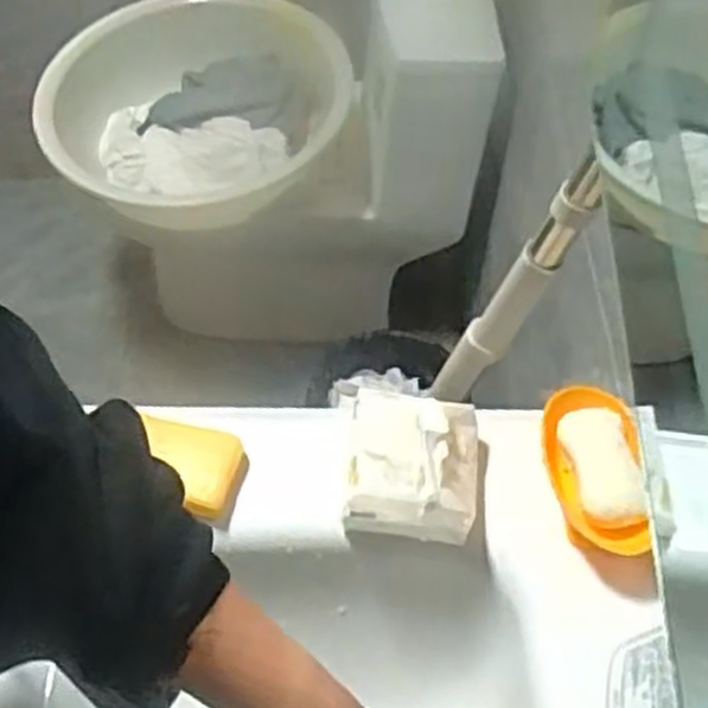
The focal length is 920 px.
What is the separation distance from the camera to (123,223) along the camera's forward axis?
166.2 cm

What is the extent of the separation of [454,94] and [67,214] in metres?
0.829

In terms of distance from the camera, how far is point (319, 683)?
0.481m

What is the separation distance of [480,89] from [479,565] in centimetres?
84.2

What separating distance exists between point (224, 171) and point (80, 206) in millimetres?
530

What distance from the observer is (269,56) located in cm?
147.7

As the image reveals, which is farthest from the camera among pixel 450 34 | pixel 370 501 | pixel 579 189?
pixel 450 34

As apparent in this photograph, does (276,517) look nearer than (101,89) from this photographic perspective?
Yes

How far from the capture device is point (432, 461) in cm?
64.9

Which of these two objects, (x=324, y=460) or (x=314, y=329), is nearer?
(x=324, y=460)

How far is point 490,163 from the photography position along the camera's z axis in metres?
1.463

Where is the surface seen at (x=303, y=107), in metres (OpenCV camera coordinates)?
(-0.078, -0.373, 1.381)

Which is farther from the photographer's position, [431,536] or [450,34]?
[450,34]

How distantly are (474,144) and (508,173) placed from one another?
124 millimetres

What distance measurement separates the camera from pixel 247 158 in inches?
52.03

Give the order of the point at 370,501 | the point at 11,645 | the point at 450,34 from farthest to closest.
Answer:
1. the point at 450,34
2. the point at 370,501
3. the point at 11,645

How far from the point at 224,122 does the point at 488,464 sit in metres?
0.816

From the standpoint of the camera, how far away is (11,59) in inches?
71.30

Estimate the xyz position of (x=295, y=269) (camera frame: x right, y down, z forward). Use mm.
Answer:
(-102, -146, 1590)

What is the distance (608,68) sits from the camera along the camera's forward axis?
1329mm

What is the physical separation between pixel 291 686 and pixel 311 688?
0.012m

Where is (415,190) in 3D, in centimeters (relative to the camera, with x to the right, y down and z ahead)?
(9.5, -25.5, 144.0)

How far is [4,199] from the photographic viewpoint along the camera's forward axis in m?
1.810
